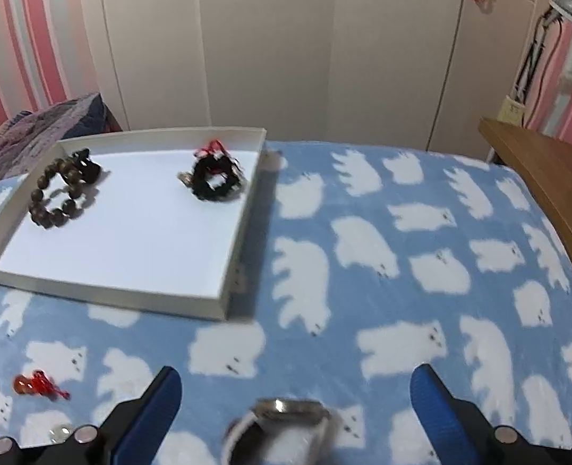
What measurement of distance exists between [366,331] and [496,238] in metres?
0.206

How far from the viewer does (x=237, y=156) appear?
40.9 centimetres

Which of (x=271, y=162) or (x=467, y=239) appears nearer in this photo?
(x=467, y=239)

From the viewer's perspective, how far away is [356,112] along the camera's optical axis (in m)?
1.107

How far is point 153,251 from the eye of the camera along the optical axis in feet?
0.996

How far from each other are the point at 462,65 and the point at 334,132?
1.809 feet

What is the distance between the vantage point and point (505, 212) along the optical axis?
1.161 ft

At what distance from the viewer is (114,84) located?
0.972 m

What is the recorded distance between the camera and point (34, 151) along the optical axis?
91.2 cm

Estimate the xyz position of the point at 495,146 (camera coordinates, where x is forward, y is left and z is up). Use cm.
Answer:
(52.8, -40.3, 18.1)

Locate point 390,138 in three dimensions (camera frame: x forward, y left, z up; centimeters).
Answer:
(117.4, -39.1, 36.6)

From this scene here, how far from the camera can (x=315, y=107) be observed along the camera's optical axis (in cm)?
109.9

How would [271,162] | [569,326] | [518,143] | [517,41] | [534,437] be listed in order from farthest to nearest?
[517,41]
[518,143]
[271,162]
[569,326]
[534,437]

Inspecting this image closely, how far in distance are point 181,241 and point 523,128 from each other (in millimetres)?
738

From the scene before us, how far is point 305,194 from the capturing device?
360 mm

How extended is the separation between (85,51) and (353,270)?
1.865m

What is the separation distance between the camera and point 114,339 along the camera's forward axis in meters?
0.240

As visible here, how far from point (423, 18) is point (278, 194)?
92.6 cm

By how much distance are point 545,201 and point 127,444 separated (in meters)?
0.572

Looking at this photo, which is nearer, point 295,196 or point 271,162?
point 295,196

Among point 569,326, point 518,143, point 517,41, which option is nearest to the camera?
point 569,326

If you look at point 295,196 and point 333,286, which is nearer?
point 333,286

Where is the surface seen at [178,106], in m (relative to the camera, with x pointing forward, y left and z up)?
(1.066, 0.379, 0.460)
